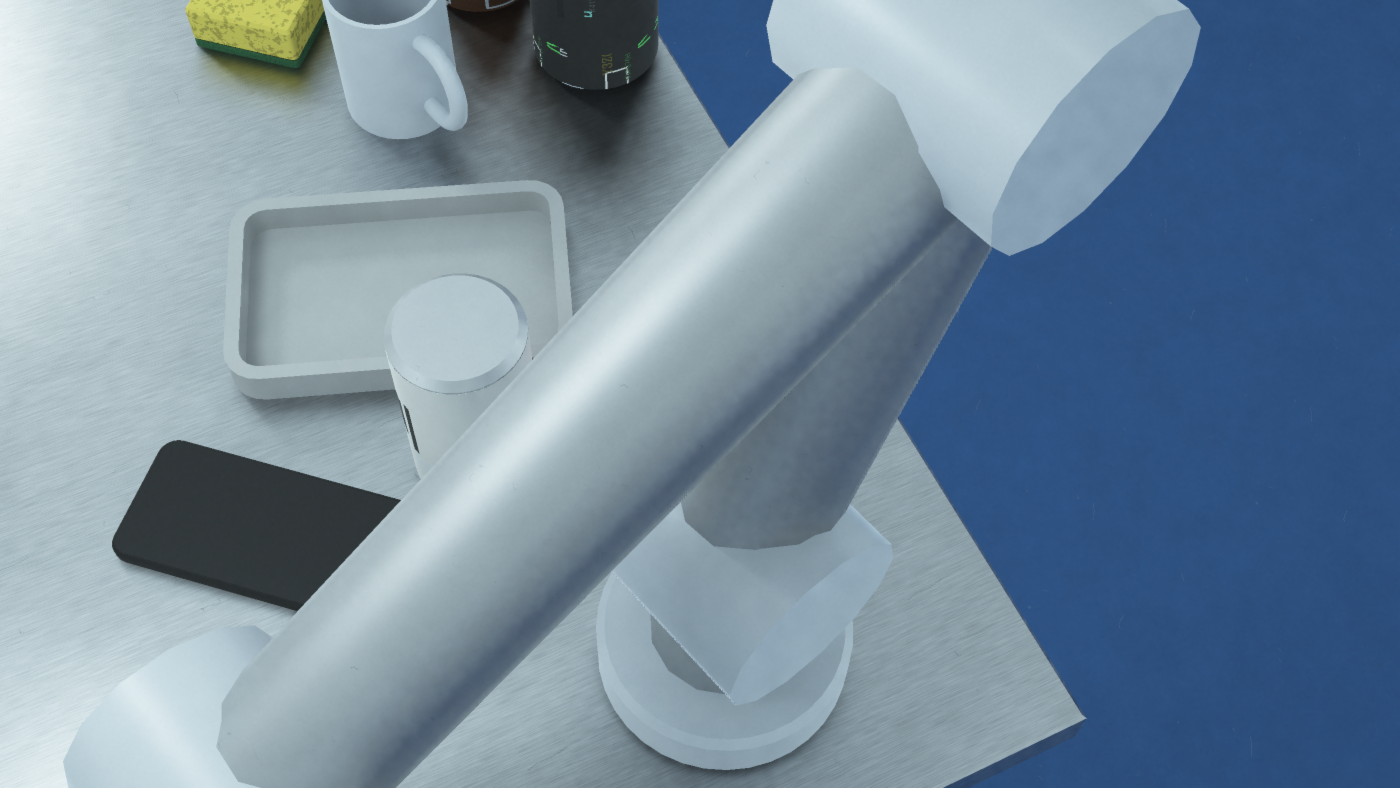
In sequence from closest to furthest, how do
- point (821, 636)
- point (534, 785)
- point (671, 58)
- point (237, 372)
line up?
point (821, 636), point (534, 785), point (237, 372), point (671, 58)

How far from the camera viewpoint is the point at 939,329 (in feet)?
1.893

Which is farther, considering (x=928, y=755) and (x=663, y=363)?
(x=928, y=755)

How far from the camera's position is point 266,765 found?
57.7 cm

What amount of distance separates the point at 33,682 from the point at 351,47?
14.65 inches

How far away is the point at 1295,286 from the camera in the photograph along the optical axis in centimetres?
206.7

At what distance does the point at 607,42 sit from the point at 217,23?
0.235m

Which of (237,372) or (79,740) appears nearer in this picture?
(79,740)

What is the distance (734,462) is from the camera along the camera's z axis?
624mm

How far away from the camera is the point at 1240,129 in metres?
2.199

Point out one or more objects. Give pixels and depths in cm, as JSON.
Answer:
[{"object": "mug", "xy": [397, 65], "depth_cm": 90.9}, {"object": "tray", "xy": [362, 261], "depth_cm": 91.1}]

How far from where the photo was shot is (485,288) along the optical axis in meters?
0.760

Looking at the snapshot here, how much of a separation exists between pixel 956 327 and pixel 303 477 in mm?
1303

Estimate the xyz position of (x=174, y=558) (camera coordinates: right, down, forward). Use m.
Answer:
(-0.260, 0.081, 0.809)

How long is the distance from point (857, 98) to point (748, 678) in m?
0.262

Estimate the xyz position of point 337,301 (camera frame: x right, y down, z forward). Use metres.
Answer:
(-0.199, -0.051, 0.897)

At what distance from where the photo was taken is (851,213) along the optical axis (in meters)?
0.508

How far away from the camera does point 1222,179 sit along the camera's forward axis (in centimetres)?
215.4
